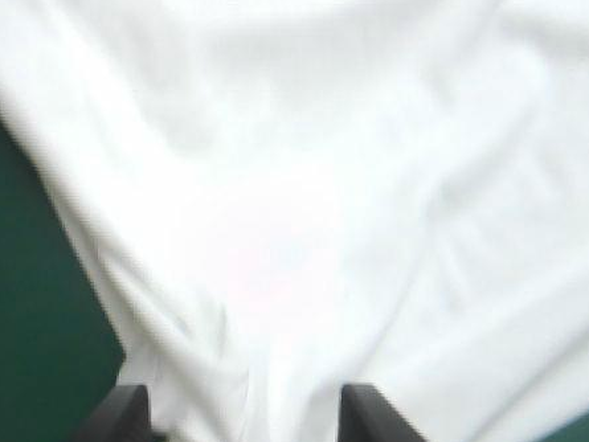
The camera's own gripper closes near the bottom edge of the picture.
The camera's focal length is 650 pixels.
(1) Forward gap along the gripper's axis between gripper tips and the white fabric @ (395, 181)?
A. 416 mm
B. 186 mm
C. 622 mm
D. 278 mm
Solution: B
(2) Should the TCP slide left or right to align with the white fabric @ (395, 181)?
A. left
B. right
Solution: B
